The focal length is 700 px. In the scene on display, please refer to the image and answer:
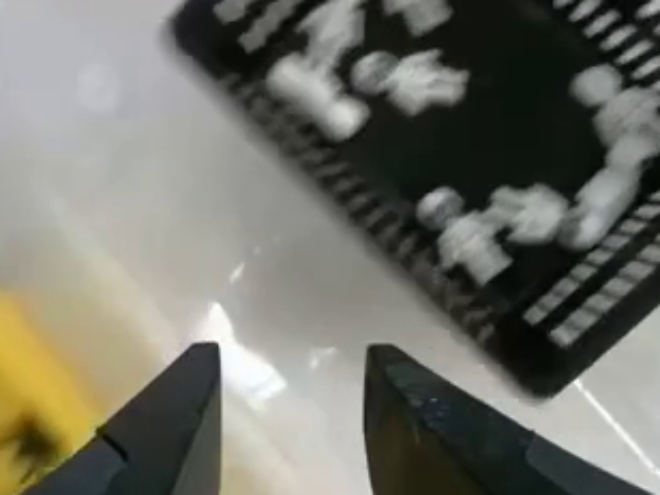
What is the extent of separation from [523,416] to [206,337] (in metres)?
0.12

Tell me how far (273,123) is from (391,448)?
14.0cm

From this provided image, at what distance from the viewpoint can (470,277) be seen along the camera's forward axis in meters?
0.25

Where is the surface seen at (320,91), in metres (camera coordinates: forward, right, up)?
(0.245, -0.004, 0.054)

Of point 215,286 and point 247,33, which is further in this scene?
point 215,286

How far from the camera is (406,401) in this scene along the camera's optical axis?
8.7cm

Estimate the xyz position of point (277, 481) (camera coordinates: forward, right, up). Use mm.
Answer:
(260, -20, -88)

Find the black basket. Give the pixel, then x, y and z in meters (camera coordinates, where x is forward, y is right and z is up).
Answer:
[502, 121], at (0.250, 0.058, 0.043)

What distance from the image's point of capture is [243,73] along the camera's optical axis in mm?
238

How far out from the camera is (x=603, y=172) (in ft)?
0.79

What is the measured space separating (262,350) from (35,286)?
0.308 feet

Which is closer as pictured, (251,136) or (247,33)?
(247,33)

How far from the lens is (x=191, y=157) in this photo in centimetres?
26.2

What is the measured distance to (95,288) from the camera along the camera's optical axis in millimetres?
263

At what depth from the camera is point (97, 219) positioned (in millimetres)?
263

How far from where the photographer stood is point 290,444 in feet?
0.85

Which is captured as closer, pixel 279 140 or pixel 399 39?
pixel 279 140

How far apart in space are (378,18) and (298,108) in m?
0.04
